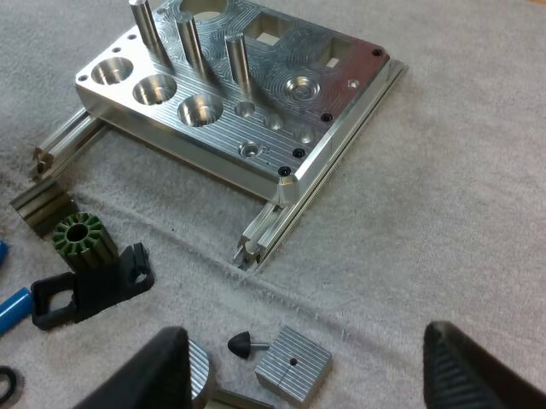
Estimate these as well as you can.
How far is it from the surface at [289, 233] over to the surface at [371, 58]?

approximately 7.2 in

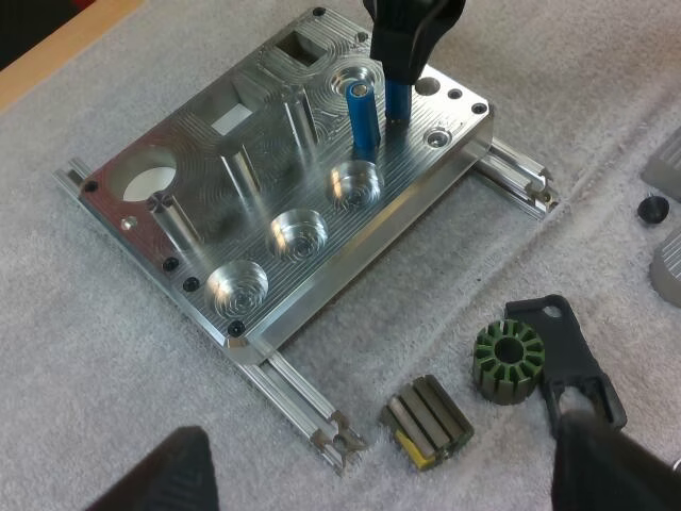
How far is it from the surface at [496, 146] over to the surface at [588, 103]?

approximately 3.8 in

